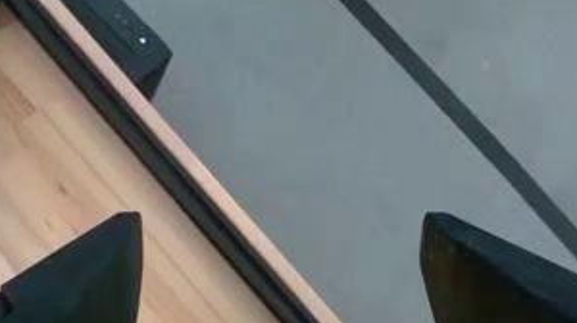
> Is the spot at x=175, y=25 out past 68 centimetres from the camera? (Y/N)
Y
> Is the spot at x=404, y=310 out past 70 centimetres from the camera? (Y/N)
Y
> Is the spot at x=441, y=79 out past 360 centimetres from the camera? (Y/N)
N
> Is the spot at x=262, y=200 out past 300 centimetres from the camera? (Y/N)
N
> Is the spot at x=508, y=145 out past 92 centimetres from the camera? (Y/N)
Y
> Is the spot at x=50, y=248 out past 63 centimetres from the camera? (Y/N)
N
